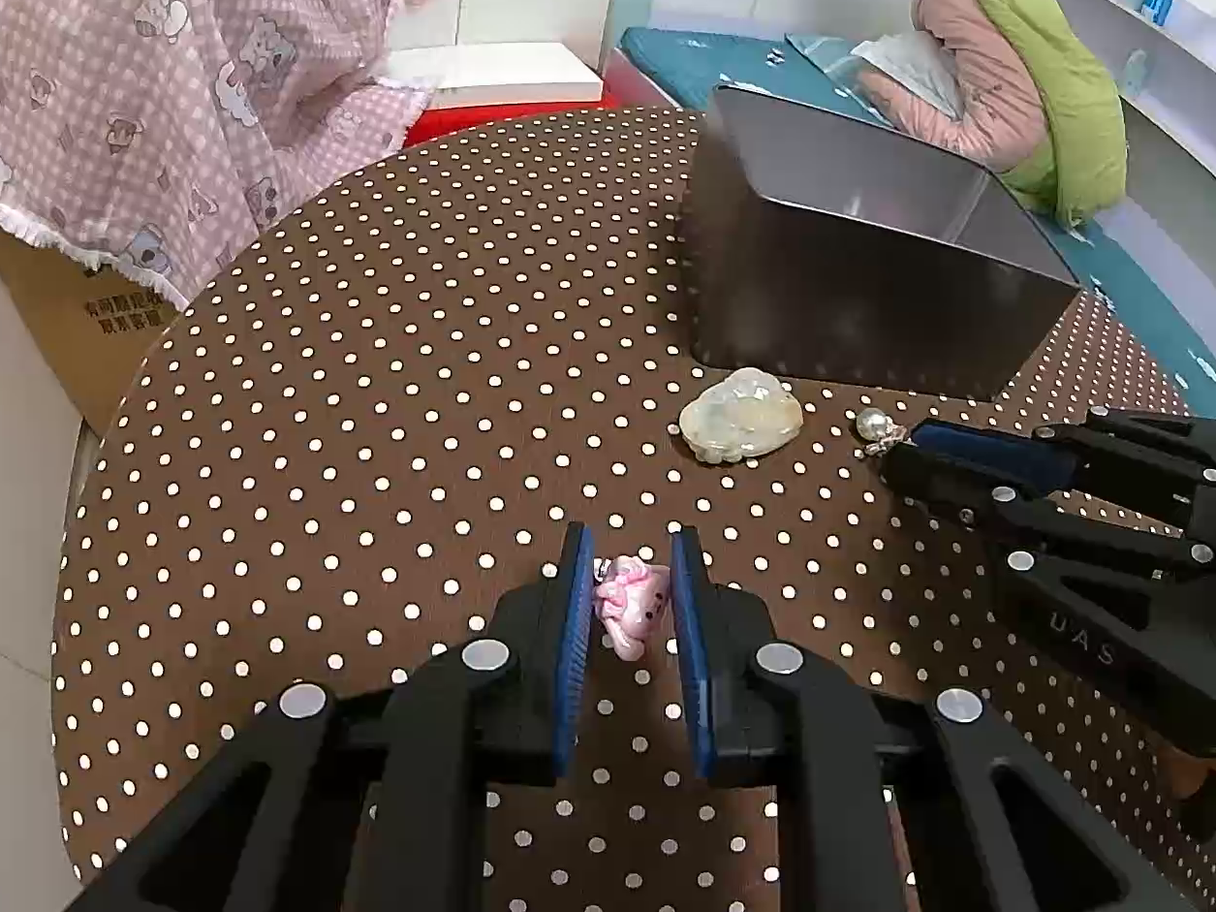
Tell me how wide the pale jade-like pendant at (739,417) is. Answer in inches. Probably around 1.1 in.
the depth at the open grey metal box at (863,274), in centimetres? The camera is 17.4 cm from the open grey metal box at (863,274).
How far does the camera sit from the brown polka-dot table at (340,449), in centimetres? Depth: 15.7 cm.
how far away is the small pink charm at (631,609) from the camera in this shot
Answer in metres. 0.119 m, roughly.
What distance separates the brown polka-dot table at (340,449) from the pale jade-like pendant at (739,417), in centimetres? The distance is about 12.0 cm.
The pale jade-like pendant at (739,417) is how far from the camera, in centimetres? The camera is 18.2 cm from the pale jade-like pendant at (739,417).
